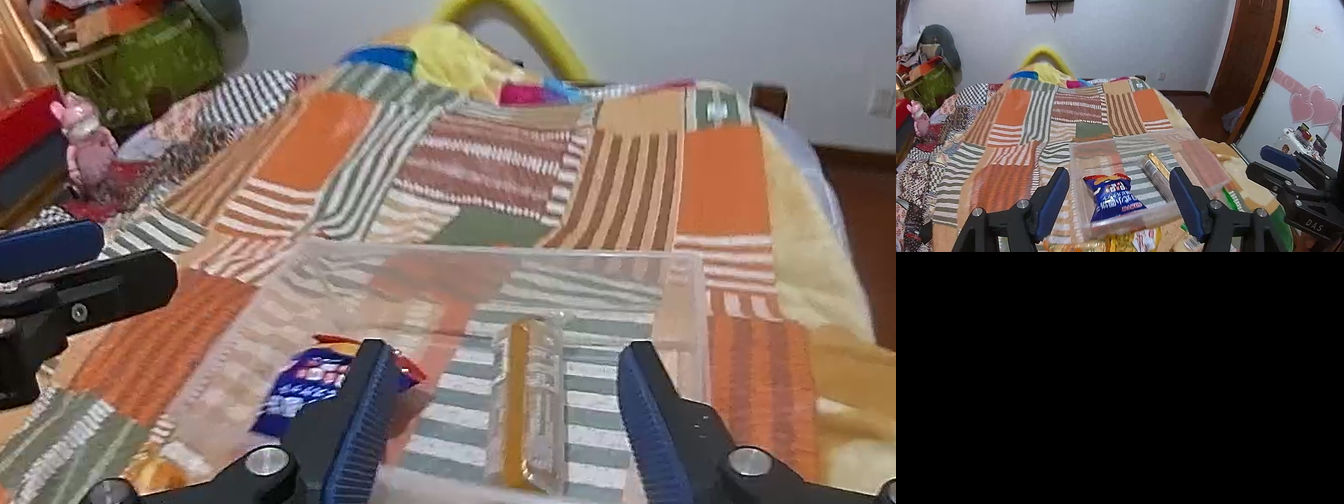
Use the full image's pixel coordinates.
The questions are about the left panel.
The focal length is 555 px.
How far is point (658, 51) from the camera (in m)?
1.511
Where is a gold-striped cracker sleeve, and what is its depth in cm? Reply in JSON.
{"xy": [531, 404], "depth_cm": 26.2}
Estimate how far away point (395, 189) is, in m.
0.618
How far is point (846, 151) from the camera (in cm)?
154.5
